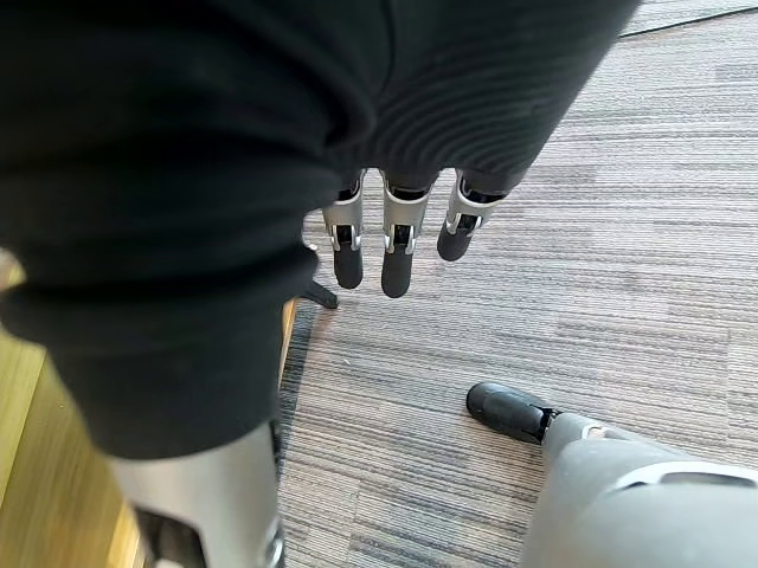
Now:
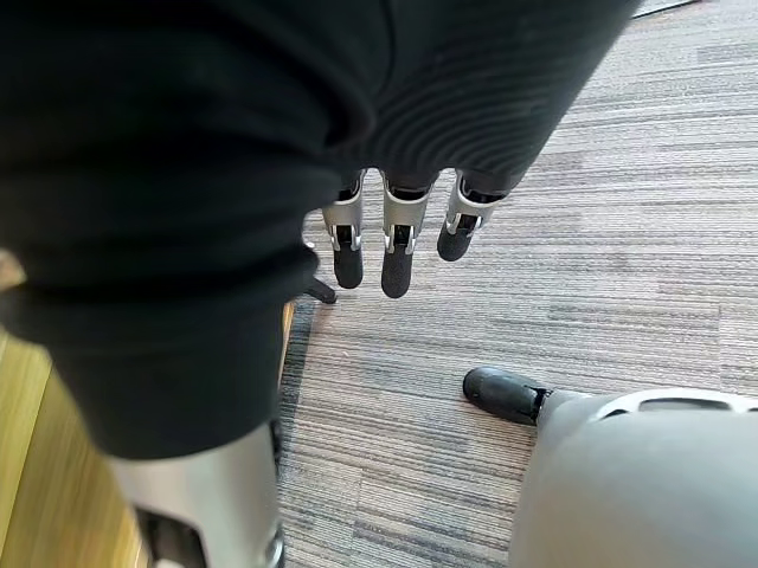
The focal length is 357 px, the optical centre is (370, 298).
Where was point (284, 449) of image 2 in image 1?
[280, 456]
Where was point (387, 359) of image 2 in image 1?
[389, 368]
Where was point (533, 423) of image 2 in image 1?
[538, 442]
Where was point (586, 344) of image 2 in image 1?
[593, 363]
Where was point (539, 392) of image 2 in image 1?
[545, 411]
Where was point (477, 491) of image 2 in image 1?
[478, 508]
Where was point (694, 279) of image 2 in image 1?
[705, 302]
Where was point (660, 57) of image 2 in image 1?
[678, 72]
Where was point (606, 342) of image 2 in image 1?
[614, 362]
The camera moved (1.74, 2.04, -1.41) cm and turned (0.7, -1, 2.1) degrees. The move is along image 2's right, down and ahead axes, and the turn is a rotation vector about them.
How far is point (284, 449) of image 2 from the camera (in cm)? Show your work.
Same point in image 1: (280, 456)
Lens distortion: small
Corrected for the turn = (280, 456) rotated by (-0.7, 1, -2.1) degrees = (292, 464)
Parallax in y = 464 - 449 = 15 px
Pixels from centre = 464 - 298 = 166 px
Depth = (focal length * move down - pixels from centre * move ahead) / parallax = (357 * 2.04 - 166 * (-1.41)) / 15 = (728.28 - (-234.06)) / 15 = 962.34 / 15 = 64.2 cm
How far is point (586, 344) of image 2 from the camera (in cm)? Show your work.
Same point in image 1: (593, 363)
Lens distortion: small
Corrected for the turn = (593, 363) rotated by (-0.7, 1, -2.1) degrees = (605, 360)
Parallax in x = 605 - 586 = 19 px
Pixels from centre = 605 - 370 = 235 px
Depth = (focal length * move right - pixels from centre * move ahead) / parallax = (357 * 1.74 - 235 * (-1.41)) / 19 = (621.18 - (-331.35)) / 19 = 952.53 / 19 = 50.1 cm
